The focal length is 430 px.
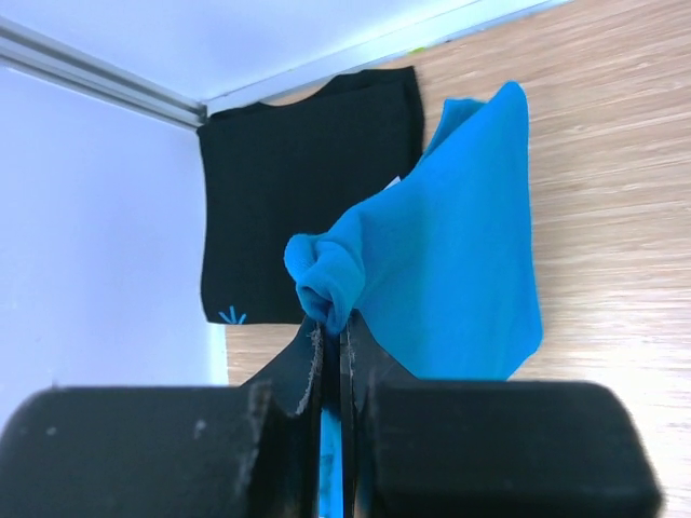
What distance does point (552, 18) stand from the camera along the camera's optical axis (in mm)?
339

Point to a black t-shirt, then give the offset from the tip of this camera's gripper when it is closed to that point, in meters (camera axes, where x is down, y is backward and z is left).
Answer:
(307, 183), offset (-0.098, -0.287, 0.037)

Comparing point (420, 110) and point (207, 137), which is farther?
point (207, 137)

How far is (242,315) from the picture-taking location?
0.468 metres

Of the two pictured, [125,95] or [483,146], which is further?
[125,95]

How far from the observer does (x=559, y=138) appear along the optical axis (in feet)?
1.102

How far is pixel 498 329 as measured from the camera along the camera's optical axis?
9.99 inches

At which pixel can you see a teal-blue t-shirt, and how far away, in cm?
(464,247), 22.4 cm

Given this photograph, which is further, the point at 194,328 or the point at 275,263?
the point at 194,328

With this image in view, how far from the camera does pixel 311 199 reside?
43.3 cm

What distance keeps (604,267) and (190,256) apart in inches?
18.16

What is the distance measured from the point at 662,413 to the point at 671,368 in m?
0.034

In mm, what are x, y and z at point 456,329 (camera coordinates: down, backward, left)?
(35, -220, -57)

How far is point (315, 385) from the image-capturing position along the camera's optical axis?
0.259 ft

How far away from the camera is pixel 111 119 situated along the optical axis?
0.470 m

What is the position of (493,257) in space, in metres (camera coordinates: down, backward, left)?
(-0.002, -0.246, -0.085)

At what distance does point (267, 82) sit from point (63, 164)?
9.32 inches

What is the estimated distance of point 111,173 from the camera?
1.526ft
